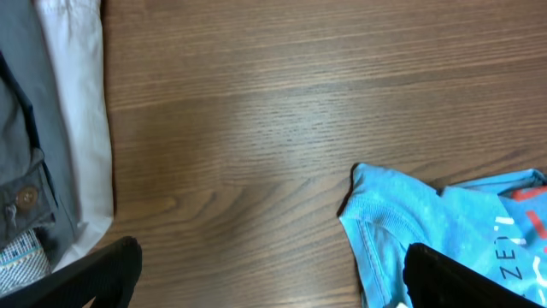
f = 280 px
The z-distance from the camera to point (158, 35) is 25.7 cm.
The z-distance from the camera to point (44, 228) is 19.7 cm.
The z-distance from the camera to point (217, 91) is 26.4 cm.
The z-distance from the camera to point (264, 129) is 27.1 cm.
